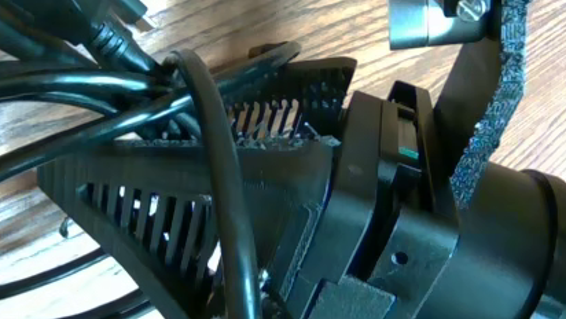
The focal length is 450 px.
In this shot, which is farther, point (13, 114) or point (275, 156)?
point (13, 114)

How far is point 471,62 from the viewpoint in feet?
0.376

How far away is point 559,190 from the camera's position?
0.128 metres

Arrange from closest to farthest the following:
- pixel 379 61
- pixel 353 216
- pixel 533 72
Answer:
pixel 353 216, pixel 379 61, pixel 533 72

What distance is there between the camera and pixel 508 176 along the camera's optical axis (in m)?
0.129

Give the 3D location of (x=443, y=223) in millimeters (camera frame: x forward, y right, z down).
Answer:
(92, 32, 13)

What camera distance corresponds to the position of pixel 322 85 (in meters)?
0.169

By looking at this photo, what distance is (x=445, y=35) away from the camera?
0.101 m

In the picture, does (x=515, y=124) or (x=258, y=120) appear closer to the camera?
(x=258, y=120)

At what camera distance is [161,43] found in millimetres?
180

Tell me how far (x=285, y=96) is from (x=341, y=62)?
0.026m

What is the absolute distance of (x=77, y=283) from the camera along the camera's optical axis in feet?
0.609

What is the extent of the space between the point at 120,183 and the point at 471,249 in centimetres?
9.1

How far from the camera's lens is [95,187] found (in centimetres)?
11.9

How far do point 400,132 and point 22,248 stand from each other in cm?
14.8

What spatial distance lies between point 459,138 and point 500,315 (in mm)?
47

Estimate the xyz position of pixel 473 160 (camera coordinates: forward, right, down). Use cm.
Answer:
(10.5, 4.3, 0.0)

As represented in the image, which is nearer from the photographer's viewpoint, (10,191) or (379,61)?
(10,191)

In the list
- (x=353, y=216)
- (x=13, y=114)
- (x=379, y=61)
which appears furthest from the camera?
(x=379, y=61)

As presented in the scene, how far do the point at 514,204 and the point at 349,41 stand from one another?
0.462ft

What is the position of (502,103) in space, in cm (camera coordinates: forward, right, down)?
(10.0, 4.8, -1.2)

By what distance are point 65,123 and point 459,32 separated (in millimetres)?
140

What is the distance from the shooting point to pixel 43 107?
160mm
